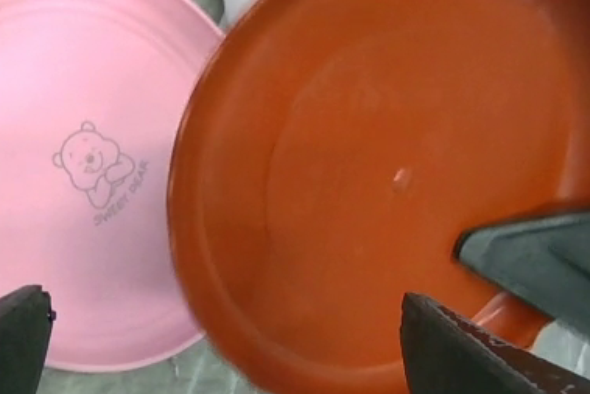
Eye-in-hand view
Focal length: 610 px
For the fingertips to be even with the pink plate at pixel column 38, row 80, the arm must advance 16 cm.
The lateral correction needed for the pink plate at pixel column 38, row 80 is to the left.
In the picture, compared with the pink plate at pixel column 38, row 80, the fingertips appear lower.
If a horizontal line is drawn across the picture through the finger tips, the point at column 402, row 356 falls below it.
